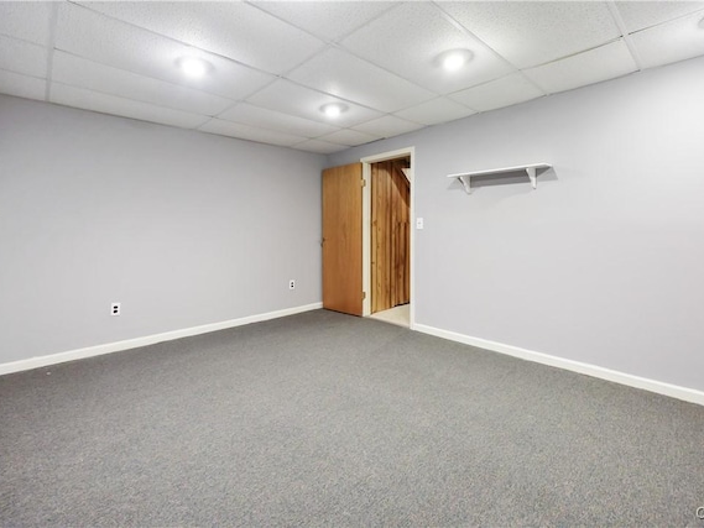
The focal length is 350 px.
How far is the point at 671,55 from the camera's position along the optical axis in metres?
2.31

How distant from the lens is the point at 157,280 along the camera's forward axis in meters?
3.72

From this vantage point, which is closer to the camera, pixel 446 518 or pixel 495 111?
pixel 446 518

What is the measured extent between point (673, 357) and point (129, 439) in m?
3.59

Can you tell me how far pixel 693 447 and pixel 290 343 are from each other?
3064mm

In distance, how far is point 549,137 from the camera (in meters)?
3.00

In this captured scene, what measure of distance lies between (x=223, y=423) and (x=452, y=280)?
260cm

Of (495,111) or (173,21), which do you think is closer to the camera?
(173,21)

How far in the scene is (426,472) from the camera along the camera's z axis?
67.6 inches

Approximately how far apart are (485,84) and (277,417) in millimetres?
2871

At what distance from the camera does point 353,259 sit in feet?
15.8

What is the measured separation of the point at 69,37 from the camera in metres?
2.06

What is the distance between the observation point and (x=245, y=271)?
14.5 feet

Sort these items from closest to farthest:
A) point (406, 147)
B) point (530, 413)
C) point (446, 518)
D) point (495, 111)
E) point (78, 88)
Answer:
point (446, 518)
point (530, 413)
point (78, 88)
point (495, 111)
point (406, 147)

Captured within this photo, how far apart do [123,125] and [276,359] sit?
272 cm

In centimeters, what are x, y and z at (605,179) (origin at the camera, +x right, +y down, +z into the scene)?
(197, -65, 274)

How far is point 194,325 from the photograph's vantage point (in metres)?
4.01

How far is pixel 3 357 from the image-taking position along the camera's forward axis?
289 cm

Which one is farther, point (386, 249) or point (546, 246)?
point (386, 249)

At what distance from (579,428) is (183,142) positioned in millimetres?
4300

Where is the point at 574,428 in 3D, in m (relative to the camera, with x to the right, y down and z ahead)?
(1.32, 0.98, 2.10)

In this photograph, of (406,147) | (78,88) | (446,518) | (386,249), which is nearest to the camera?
(446,518)

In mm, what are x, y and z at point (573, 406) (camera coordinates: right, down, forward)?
(1478, 950, 2354)
